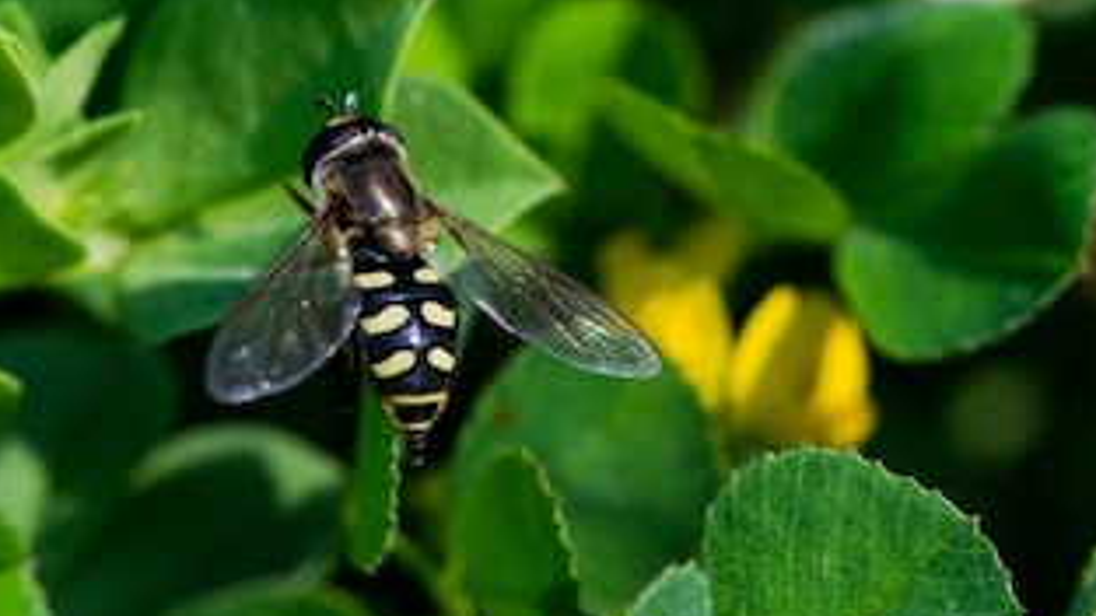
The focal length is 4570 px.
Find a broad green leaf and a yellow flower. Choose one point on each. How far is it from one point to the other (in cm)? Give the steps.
Broad green leaf: pixel (250, 71), depth ≈ 14.6 cm
Yellow flower: pixel (758, 362), depth ≈ 15.5 cm
Offset in the image plane ≈ 1.9 cm
Depth offset = 15.5 - 14.6 = 0.9 cm
Straight-line distance = √(offset in the image plane² + depth offset²) = √(1.9² + 0.9²) = 2.1 cm
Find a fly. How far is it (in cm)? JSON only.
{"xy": [400, 292], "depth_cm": 14.5}
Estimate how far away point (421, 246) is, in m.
0.15
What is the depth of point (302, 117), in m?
0.14
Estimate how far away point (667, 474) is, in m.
0.15
